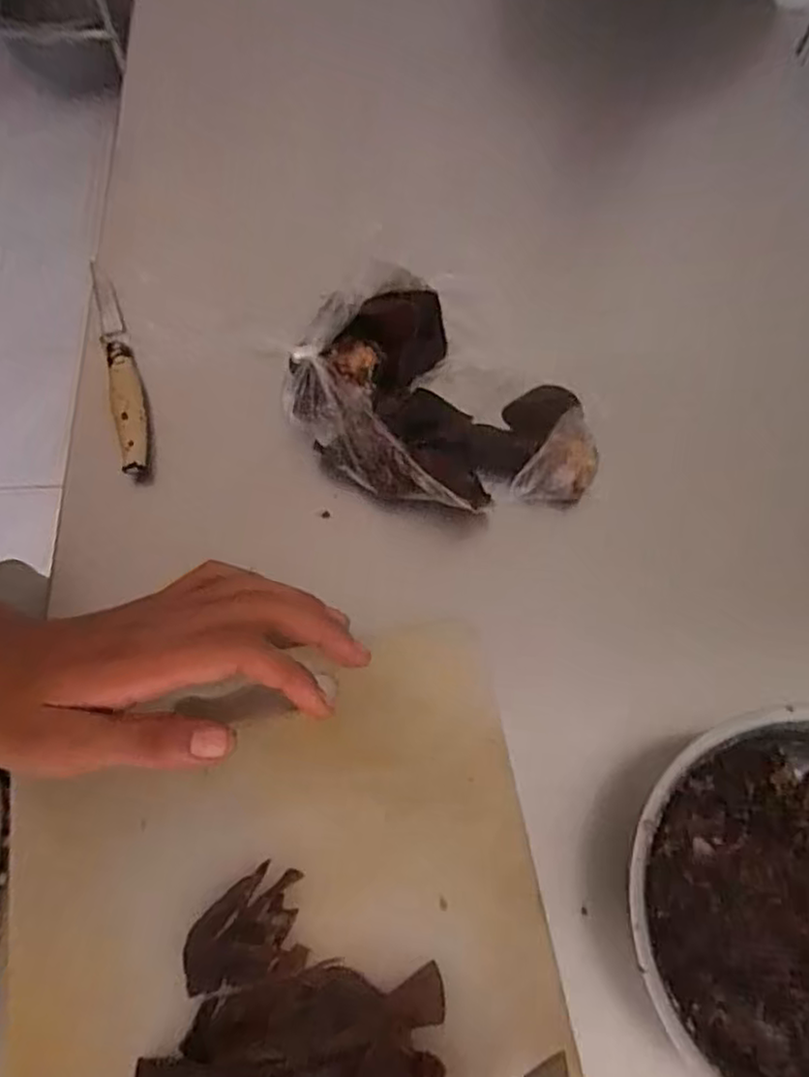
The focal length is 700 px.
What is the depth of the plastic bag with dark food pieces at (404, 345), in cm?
37.9
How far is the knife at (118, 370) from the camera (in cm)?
41.0
